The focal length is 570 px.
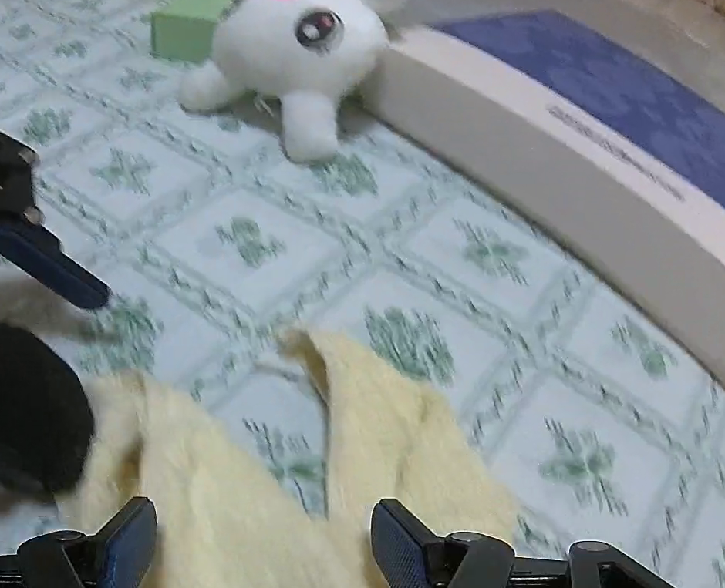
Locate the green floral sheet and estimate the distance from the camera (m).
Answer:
(613, 456), 0.222 m

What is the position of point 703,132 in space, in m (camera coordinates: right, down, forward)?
(0.245, -0.120, 0.347)

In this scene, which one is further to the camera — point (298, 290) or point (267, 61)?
point (267, 61)

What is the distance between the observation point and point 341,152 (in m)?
0.343

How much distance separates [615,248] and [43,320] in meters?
0.284

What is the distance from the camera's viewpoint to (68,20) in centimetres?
46.0

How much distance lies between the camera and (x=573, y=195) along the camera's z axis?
0.295 meters

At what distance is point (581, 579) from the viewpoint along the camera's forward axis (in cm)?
7.5

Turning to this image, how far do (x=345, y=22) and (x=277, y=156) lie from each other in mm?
91

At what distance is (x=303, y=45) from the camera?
310 millimetres

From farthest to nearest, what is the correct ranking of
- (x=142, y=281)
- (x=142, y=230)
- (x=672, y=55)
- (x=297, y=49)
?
(x=672, y=55), (x=297, y=49), (x=142, y=230), (x=142, y=281)

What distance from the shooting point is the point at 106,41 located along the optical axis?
431 mm

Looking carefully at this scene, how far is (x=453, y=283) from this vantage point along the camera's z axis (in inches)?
10.94

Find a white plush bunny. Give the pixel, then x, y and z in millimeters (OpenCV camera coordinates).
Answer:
(305,32), at (-27, -151, 308)

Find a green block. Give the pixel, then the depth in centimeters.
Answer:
(189, 22), 39.1 centimeters

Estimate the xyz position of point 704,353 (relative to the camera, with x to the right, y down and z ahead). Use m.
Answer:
(0.180, 0.024, 0.262)

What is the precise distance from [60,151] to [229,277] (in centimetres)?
15.7

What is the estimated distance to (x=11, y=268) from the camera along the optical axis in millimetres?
245

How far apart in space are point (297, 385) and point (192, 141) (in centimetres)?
18.6

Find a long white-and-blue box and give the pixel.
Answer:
[636,148]

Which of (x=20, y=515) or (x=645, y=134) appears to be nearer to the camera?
(x=20, y=515)

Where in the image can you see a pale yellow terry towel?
[266, 502]
